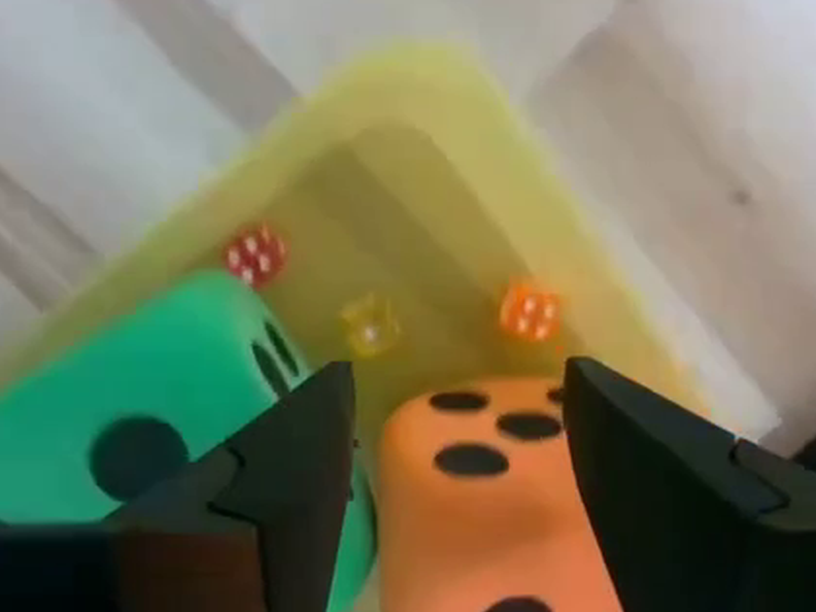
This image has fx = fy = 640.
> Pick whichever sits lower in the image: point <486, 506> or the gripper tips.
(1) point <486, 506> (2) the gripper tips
(1) point <486, 506>
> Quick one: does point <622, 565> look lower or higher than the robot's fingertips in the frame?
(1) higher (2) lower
(2) lower
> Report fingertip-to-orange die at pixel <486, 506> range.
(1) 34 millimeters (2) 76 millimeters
(1) 34 millimeters
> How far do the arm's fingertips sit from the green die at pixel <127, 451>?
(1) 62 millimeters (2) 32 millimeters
(1) 62 millimeters
